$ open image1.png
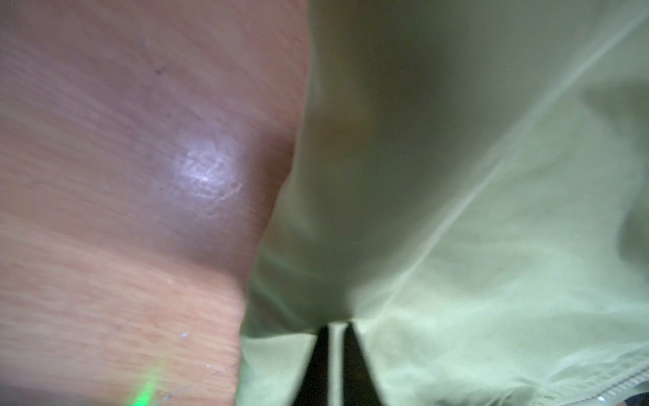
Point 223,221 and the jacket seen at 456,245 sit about 91 millimetres from each other.
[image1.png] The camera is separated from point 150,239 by 80 millimetres.
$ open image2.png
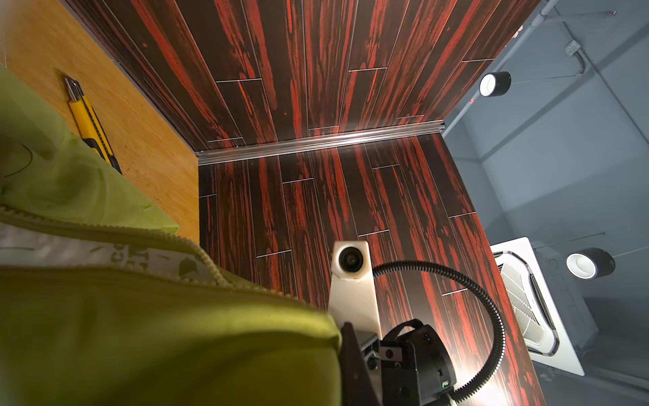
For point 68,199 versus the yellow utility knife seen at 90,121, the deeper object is the yellow utility knife seen at 90,121.
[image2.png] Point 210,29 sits 450 millimetres from the camera.
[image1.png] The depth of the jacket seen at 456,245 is 92 millimetres.
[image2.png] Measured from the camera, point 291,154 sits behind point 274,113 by 157 millimetres.
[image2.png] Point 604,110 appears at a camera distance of 1956 millimetres.
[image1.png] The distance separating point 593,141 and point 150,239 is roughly 158 millimetres.
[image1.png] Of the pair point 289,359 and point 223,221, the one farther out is point 289,359.
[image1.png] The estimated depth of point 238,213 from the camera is 82 millimetres.
